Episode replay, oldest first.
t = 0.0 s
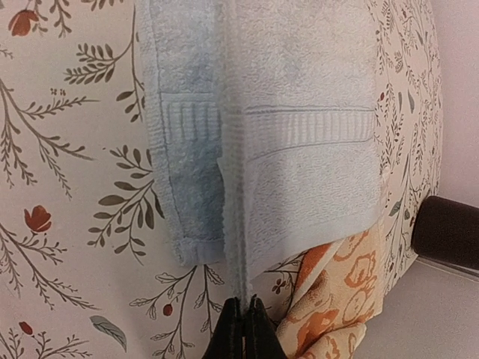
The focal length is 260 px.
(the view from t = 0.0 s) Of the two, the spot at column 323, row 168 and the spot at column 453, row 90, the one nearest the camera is the spot at column 323, row 168.
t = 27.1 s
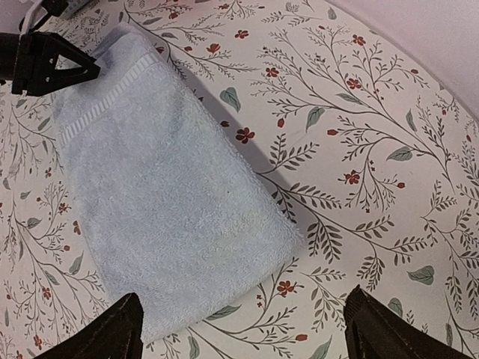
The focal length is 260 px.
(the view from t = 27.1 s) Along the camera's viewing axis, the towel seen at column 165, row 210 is 8.9 in out.
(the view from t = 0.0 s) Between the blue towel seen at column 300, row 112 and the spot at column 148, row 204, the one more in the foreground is the spot at column 148, row 204.
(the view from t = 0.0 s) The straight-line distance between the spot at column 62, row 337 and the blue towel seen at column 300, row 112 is 6.9 in.
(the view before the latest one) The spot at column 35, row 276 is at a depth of 3.2 in.
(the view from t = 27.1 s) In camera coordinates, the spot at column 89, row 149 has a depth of 10.1 in.
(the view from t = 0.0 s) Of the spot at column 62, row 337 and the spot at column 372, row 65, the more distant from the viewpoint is the spot at column 372, row 65.
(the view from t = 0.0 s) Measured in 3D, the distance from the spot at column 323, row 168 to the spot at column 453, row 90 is 16.7 in.
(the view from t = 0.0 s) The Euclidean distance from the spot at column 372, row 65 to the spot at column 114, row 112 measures 6.6 in.
